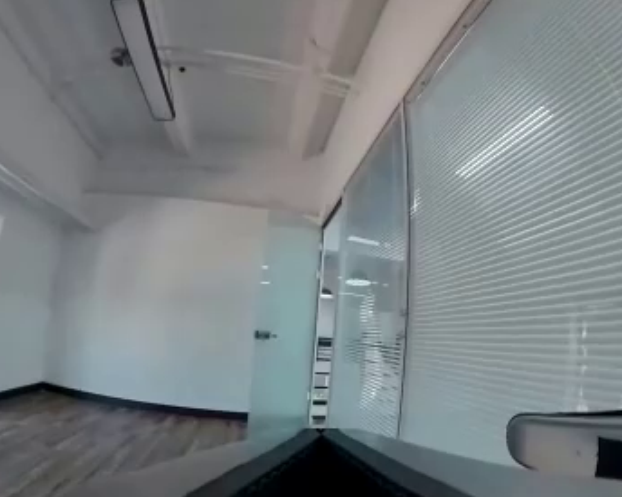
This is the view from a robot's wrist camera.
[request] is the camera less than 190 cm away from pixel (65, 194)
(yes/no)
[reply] no
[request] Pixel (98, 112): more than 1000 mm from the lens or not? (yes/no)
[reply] yes
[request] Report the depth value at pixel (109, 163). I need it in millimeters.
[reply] 3206 mm
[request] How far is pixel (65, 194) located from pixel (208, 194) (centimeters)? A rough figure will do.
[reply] 172 cm
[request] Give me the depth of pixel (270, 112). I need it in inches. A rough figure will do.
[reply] 123 in
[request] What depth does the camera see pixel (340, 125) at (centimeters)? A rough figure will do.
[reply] 295 cm
